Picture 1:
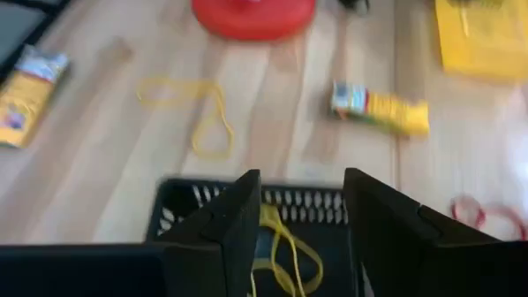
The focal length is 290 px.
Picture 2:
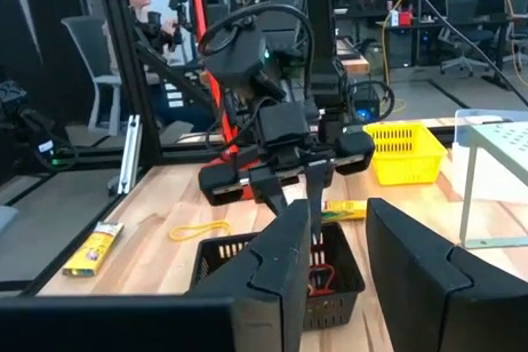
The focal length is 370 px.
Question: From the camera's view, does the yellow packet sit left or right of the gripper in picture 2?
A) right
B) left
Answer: B)

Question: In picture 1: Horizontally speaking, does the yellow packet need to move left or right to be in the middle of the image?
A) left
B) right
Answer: A)

